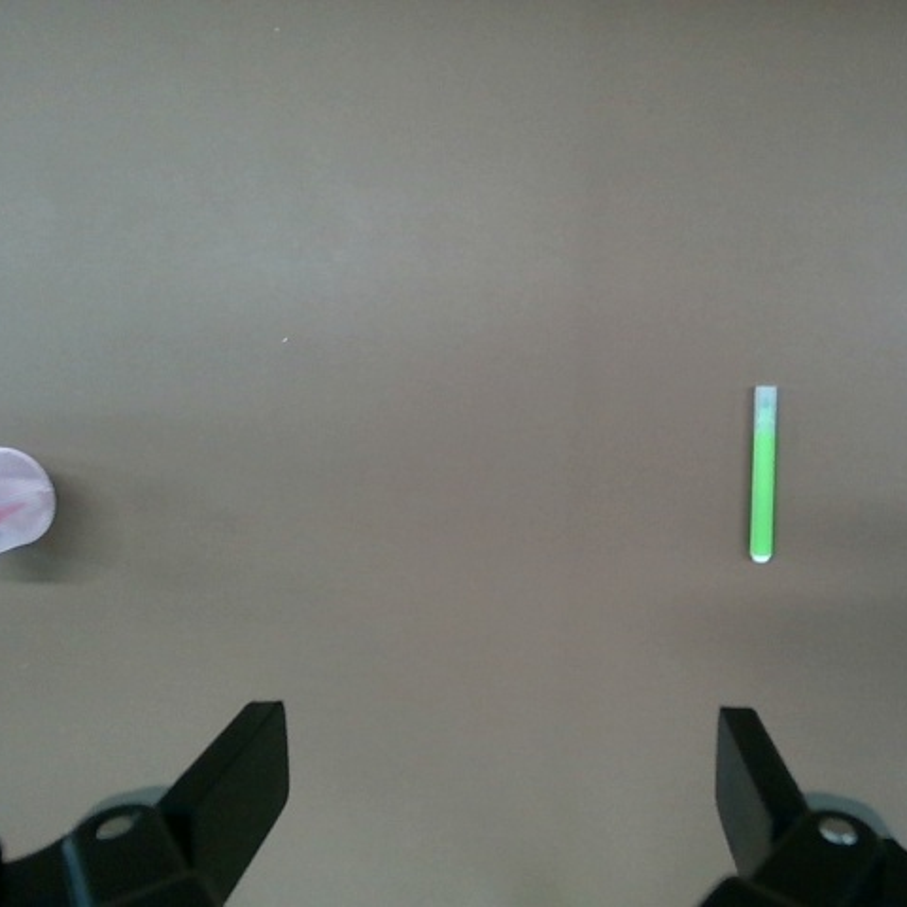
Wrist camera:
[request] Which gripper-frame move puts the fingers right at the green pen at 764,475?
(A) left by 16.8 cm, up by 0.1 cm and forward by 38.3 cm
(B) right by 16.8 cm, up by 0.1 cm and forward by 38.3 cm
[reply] B
